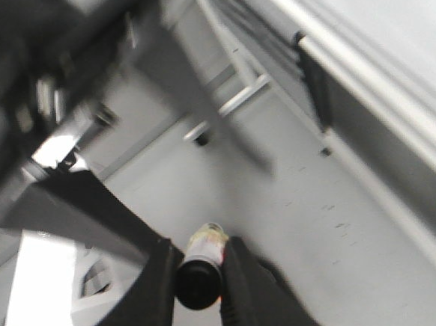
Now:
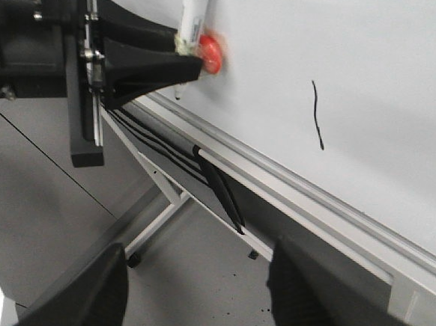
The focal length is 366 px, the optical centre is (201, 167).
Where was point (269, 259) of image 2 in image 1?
[350, 166]
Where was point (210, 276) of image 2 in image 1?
[276, 166]
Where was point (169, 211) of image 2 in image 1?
[244, 94]
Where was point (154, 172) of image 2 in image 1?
[235, 50]
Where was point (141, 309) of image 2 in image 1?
[206, 184]
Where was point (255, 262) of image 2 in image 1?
[326, 160]
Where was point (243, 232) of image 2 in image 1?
[327, 132]
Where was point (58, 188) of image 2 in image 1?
hidden
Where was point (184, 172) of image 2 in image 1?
[274, 59]
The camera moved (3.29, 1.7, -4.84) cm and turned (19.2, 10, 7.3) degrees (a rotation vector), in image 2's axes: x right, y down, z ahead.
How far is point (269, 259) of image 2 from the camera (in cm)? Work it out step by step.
Same point in image 1: (350, 166)
Lens distortion: small
With the camera's turn undone = (350, 166) rotated by (-19.2, -10, -7.3) degrees = (291, 274)
Parallax in x = 291 - 269 = 22 px
Pixels from centre = 291 - 201 = 90 px
Depth = (focal length × move right - pixels from centre × move ahead) / parallax = (366 × 3.29 - 90 × (-4.84)) / 22 = (1204.14 - (-435.6)) / 22 = 1639.74 / 22 = 74.5 cm
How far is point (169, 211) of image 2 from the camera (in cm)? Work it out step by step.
Same point in image 1: (244, 94)
Lens distortion: small
With the camera's turn undone = (244, 94) rotated by (-19.2, -10, -7.3) degrees = (178, 217)
Parallax in x = 178 - 169 = 9 px, too small to triangulate
Depth by eye ≈ 133.7 cm
